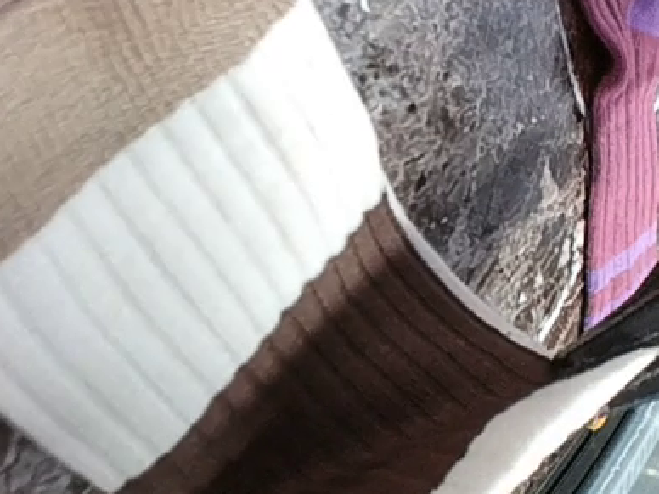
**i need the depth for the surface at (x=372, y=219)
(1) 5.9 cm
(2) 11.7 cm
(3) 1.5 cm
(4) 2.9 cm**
(2)

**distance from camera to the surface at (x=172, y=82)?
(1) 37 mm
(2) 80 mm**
(2)

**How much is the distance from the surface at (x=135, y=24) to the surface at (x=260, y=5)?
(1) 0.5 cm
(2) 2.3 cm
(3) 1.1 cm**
(2)

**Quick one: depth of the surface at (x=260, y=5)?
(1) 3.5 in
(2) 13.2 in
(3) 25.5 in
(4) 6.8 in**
(1)

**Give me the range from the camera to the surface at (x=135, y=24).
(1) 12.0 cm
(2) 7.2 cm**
(2)

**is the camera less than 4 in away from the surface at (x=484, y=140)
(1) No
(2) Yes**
(1)

